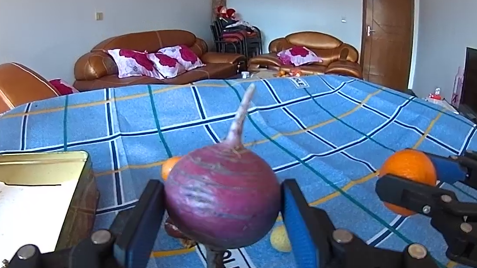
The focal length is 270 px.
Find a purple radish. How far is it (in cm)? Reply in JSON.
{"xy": [223, 203], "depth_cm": 9.5}
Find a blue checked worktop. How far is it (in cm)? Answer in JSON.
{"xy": [337, 134], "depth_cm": 41.6}
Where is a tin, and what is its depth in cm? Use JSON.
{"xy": [26, 164], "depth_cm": 25.2}
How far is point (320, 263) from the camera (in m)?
0.07
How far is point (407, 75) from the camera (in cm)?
349.8
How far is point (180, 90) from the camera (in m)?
0.46
